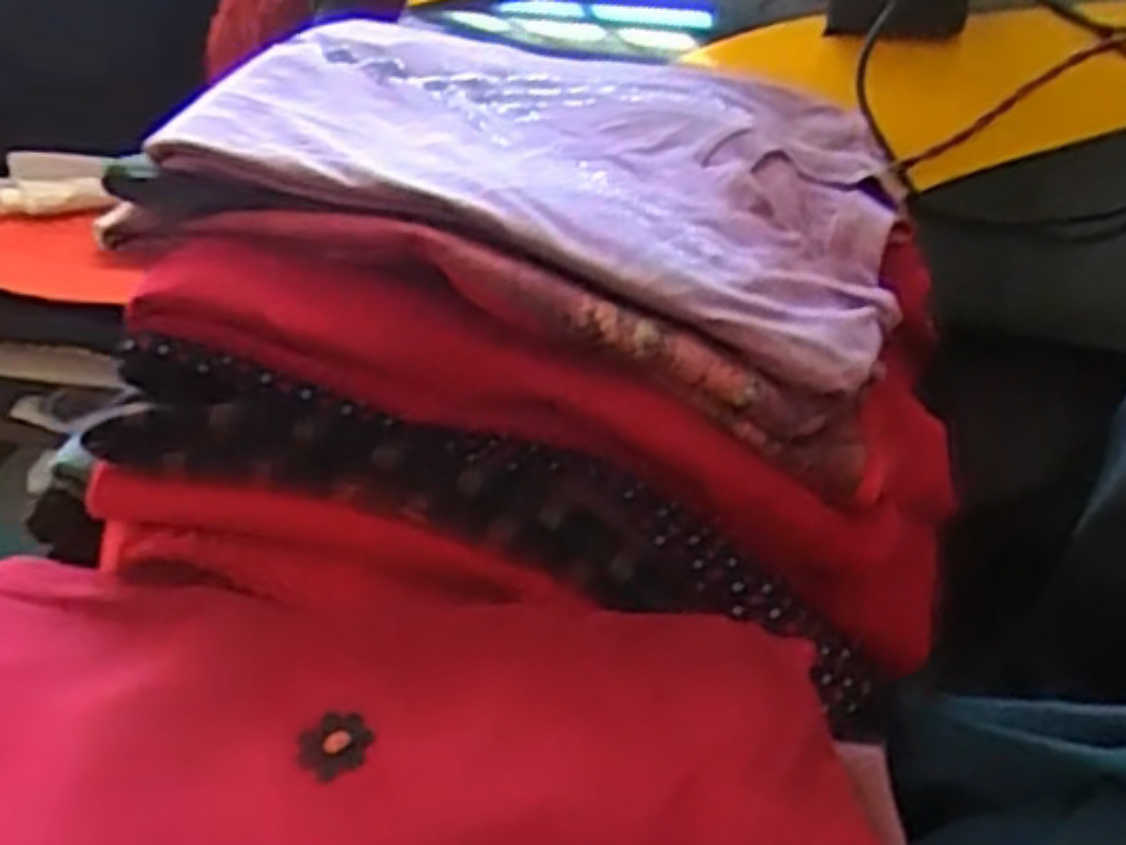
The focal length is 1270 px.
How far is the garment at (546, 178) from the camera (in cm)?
57.2
